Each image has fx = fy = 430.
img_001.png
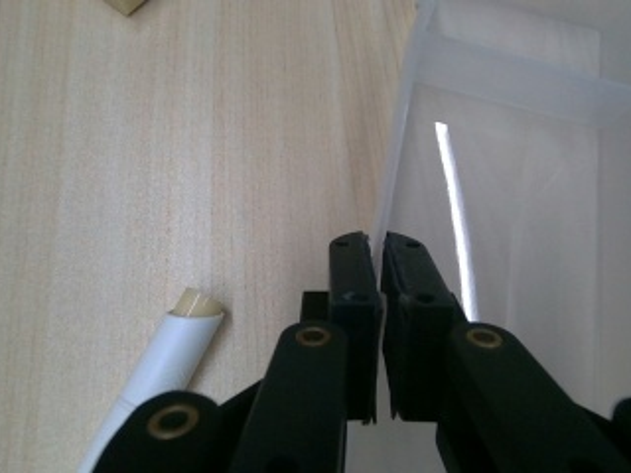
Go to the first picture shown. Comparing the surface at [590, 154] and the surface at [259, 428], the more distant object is the surface at [590, 154].
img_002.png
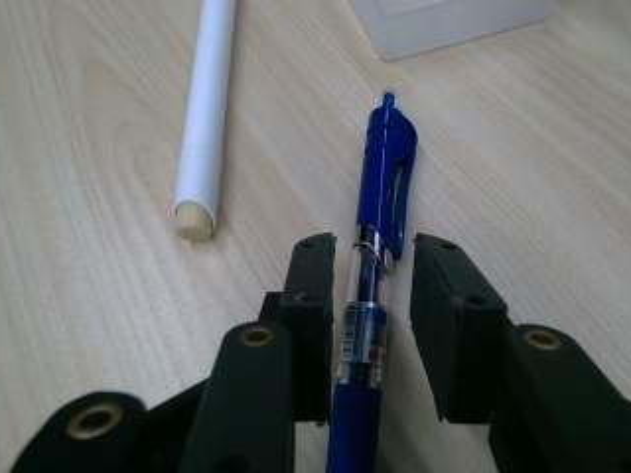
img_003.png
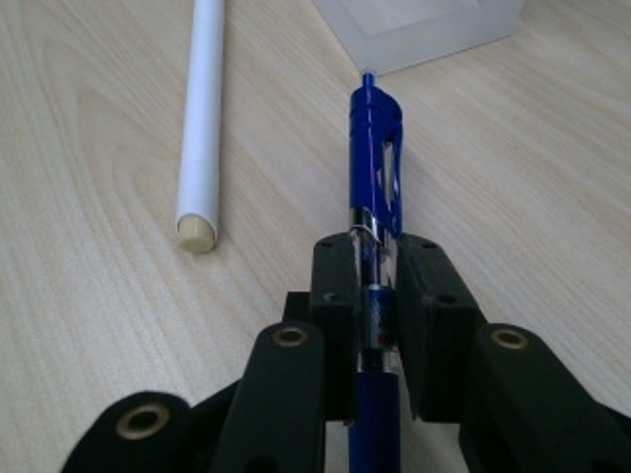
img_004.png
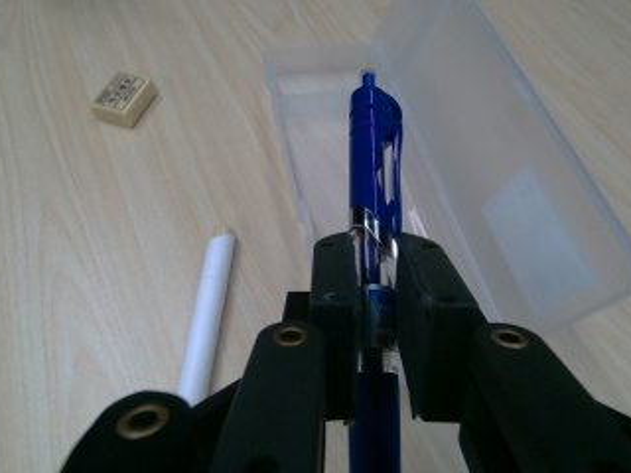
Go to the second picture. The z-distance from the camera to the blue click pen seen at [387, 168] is 129 millimeters.
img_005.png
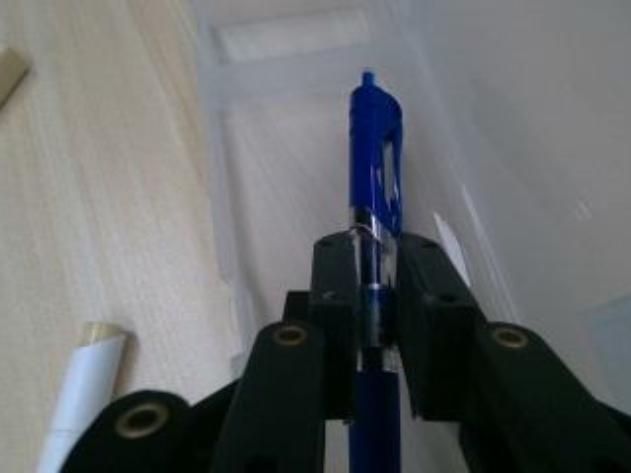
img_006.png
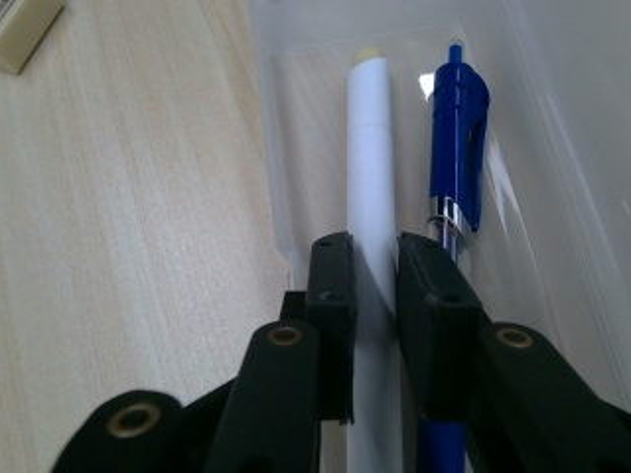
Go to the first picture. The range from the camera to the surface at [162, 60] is 134 millimeters.
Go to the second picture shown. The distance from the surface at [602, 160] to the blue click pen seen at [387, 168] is 72 millimeters.
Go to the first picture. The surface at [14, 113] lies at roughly 126 millimeters from the camera.
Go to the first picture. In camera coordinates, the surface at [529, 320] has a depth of 118 millimeters.
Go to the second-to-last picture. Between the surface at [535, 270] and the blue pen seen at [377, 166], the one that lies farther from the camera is the surface at [535, 270].
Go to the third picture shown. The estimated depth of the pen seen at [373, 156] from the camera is 103 millimeters.
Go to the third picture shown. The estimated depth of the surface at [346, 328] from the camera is 71 millimeters.
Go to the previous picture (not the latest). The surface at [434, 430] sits 111 millimeters from the camera.
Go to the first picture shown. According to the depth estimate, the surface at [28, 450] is 102 millimeters from the camera.
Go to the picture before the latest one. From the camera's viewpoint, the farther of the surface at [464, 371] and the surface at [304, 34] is the surface at [304, 34].
